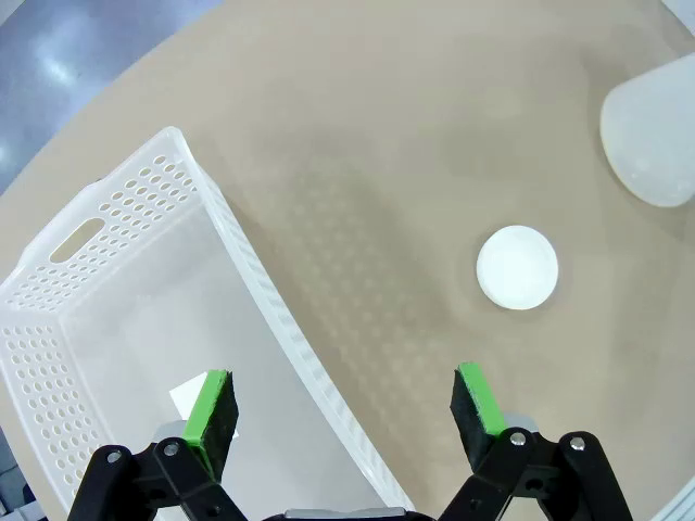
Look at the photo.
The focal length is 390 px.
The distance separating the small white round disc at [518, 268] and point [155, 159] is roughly 232 mm.
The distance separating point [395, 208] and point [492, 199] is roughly 66 mm.
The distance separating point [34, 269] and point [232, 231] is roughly 150 mm.
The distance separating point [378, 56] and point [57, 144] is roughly 309 mm.
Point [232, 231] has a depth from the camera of 210 mm.
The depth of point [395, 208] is 255 mm.
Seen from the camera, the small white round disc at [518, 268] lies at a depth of 234 mm.
